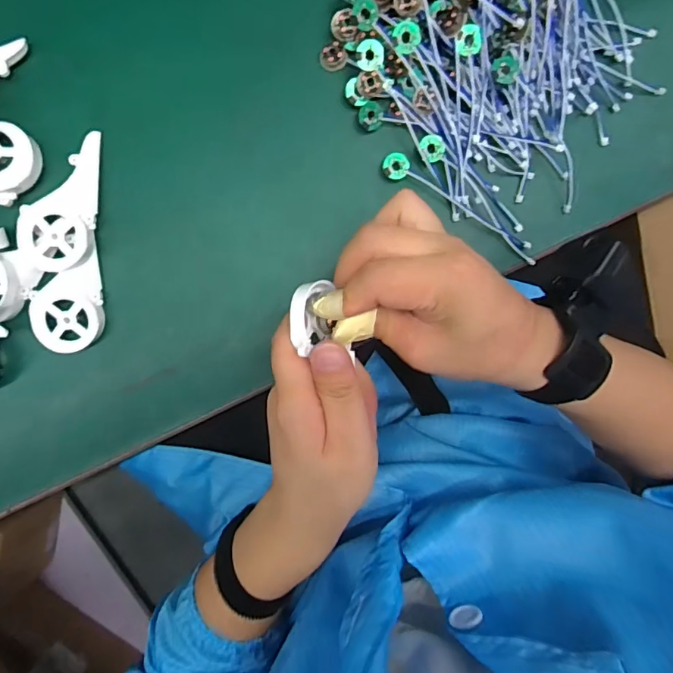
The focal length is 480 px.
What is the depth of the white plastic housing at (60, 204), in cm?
31.6
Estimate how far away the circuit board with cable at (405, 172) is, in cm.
33.6
